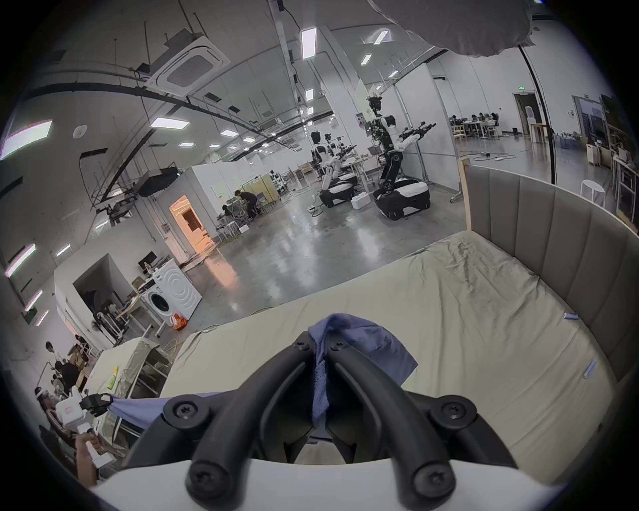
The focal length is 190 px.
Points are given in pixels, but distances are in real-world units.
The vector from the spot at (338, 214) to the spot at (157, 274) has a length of 311 centimetres.
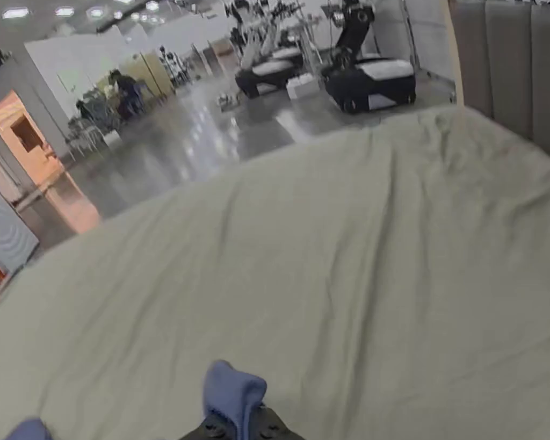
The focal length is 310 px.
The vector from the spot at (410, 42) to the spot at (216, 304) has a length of 340 centimetres.
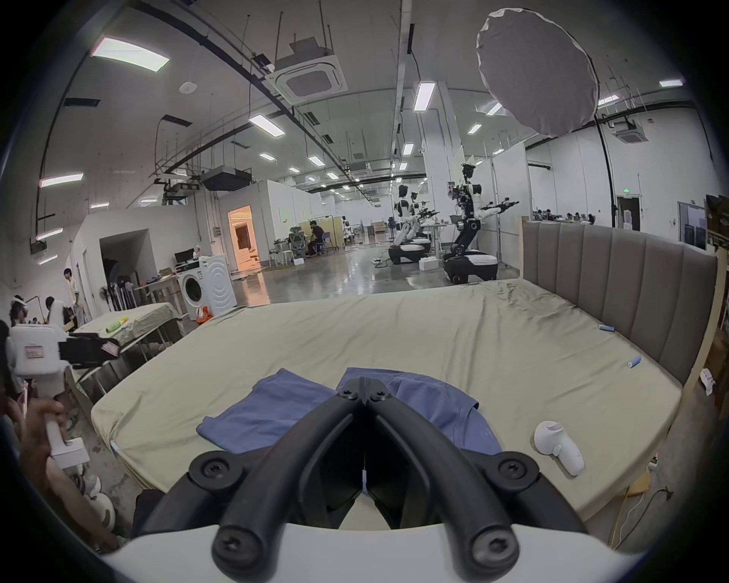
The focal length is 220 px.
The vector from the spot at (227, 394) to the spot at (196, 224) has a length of 855 centimetres.
